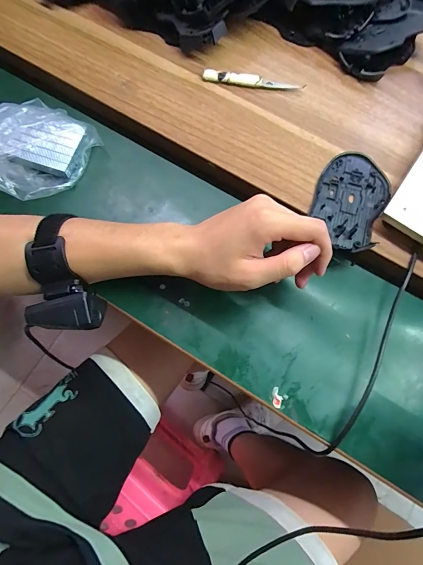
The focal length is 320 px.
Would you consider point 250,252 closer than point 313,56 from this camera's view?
Yes

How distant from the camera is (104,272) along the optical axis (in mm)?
300

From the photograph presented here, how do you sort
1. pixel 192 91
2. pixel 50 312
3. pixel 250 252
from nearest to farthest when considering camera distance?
pixel 250 252 < pixel 50 312 < pixel 192 91

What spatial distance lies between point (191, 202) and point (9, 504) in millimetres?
406

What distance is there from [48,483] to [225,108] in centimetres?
50.8

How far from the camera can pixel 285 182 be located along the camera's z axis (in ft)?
1.132

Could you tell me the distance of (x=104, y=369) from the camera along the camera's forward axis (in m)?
0.438

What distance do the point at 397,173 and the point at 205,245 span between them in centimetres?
23.8

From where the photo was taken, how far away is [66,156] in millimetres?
360

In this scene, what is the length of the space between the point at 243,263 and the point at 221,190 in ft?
0.481

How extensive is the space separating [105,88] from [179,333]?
0.285 m

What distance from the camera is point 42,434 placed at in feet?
1.360

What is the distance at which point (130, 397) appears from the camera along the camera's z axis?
1.407 ft

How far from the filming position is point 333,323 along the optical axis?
1.076 ft

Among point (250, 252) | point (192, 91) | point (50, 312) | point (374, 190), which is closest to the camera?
point (250, 252)

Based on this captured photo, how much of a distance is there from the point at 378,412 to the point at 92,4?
1.858 feet

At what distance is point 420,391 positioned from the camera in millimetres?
311

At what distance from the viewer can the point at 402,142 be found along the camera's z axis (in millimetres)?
364

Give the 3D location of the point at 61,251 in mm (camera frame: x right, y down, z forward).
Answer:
(-131, -27, 286)

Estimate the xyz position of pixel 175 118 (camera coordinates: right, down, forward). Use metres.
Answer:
(-0.039, -0.183, 0.365)

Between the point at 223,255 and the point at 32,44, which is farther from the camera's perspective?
the point at 32,44

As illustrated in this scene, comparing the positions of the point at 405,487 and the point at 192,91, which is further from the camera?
the point at 192,91

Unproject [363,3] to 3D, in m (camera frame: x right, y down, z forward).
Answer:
(0.182, -0.331, 0.385)
